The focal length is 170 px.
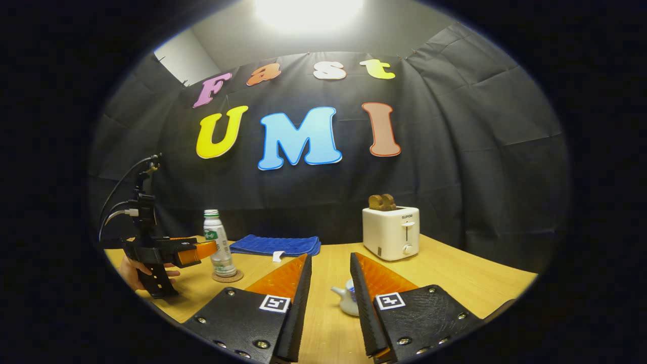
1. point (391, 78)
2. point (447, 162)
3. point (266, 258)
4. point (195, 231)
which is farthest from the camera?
point (391, 78)

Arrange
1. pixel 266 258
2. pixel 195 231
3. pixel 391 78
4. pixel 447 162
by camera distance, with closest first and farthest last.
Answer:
pixel 266 258, pixel 447 162, pixel 195 231, pixel 391 78

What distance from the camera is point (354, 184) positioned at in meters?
0.651

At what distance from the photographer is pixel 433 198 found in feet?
1.903

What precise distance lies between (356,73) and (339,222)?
0.957m

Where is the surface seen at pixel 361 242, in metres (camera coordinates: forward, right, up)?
(0.620, 0.150, -0.266)

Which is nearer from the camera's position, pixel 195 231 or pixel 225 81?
pixel 195 231

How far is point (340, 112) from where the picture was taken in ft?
2.251

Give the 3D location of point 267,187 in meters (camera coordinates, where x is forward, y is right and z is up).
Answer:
(0.644, -0.239, -0.005)

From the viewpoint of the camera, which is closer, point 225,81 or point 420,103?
point 420,103

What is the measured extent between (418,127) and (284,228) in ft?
2.742

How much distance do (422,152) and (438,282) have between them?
635mm

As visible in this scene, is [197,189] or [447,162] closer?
[447,162]

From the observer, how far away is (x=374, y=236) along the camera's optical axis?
0.455 m

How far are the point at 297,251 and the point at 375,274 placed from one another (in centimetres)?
46.5

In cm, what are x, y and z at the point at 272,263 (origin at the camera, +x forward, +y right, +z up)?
(43.1, -16.3, -27.1)

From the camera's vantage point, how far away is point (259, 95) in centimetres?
71.4

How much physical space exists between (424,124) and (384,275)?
82.6 cm

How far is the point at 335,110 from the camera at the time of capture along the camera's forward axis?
0.687 m

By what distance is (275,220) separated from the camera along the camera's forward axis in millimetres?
643

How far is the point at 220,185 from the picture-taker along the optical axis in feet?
2.086

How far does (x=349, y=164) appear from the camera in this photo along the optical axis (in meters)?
0.655

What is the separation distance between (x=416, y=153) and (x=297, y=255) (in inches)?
27.43
